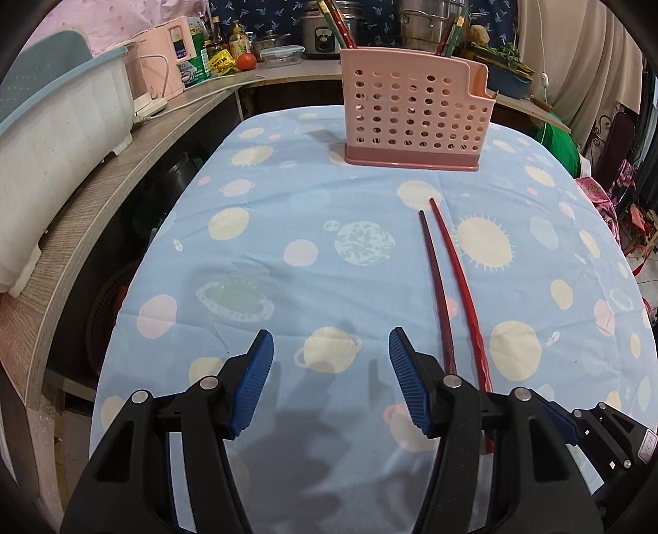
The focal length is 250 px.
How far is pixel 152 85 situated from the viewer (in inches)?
16.00

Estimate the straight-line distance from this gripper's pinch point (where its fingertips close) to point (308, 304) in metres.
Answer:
0.061

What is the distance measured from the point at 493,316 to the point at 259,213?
0.786 feet

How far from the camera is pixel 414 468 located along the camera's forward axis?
114 millimetres

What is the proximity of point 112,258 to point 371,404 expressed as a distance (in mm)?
668

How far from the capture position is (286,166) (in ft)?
0.994

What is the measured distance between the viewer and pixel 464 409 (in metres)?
0.062

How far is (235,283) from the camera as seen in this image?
204mm

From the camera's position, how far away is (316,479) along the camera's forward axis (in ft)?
0.377

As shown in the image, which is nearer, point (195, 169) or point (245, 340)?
point (245, 340)

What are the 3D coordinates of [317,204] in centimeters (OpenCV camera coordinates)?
(-1.3, -6.4, 25.4)

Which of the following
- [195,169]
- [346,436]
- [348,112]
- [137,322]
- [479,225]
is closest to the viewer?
[346,436]

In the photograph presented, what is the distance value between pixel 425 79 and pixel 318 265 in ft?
0.737

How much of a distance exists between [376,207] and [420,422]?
209 millimetres

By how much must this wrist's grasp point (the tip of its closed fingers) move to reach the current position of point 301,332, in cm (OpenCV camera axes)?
(-2.0, 1.3, 4.6)

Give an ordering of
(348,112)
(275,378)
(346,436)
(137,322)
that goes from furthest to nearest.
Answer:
(348,112)
(137,322)
(275,378)
(346,436)

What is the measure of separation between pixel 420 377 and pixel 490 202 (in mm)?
253

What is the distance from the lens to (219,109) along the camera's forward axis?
53.4 centimetres

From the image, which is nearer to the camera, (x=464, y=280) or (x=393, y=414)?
(x=393, y=414)

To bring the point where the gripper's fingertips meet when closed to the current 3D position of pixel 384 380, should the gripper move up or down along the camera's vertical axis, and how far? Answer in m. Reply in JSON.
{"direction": "down", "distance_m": 0.041}

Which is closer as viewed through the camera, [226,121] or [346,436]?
[346,436]

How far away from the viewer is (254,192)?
0.903 feet

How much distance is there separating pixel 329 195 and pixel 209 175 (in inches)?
7.31

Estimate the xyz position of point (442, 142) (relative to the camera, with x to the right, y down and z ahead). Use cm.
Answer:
(13.7, -15.1, 26.0)

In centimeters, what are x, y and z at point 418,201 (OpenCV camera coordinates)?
(9.4, -6.8, 25.0)

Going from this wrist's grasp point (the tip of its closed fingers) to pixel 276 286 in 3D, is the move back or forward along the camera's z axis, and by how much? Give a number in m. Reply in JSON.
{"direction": "forward", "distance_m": 0.069}

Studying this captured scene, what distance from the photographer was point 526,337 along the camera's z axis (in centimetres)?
15.5
